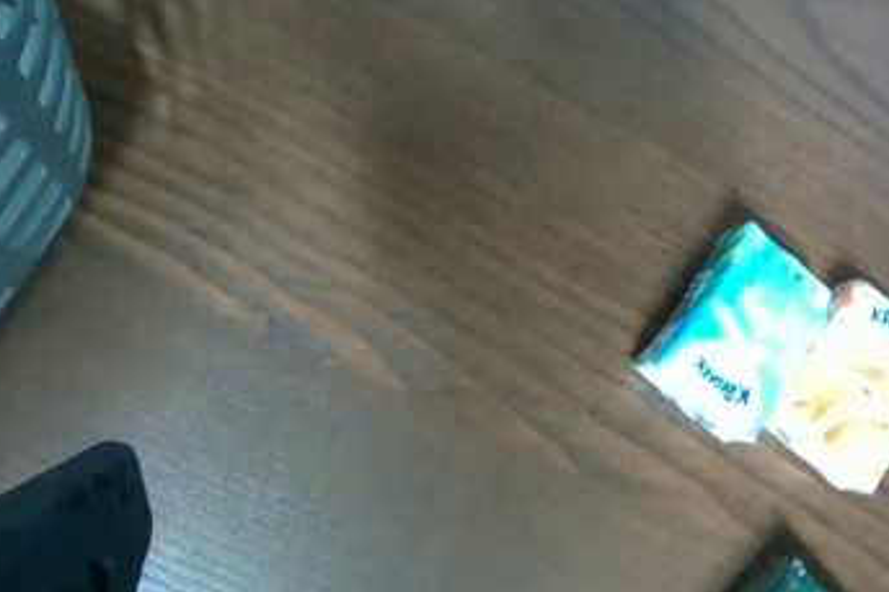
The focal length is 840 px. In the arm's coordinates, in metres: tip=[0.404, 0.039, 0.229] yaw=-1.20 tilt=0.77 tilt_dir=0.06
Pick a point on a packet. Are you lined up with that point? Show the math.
Packet: at (724, 352)
Going straight down, the gripper lands at: (358, 443)
Gap right in the picture ≈ 0.136 m
Gap up in the picture ≈ 0.035 m
Picture right, in the arm's axes = (cos(yaw), sin(yaw)) = (cos(-1.20), sin(-1.20)) = (0.362, -0.932)
Picture up, in the arm's axes = (-sin(yaw), cos(yaw)) = (0.932, 0.362)
Move = gap right · picture right + gap up · picture up = 0.136 · (0.362, -0.932) + 0.035 · (0.932, 0.362) = (0.082, -0.114) m
Goal = tip + move = (0.404, 0.039) + (0.082, -0.114) = (0.486, -0.075) m
Length of the move = √(0.082² + (-0.114)²) = 0.140 m
Lined up (within 0.02 m)? 0.140 ≥ 0.02, so no
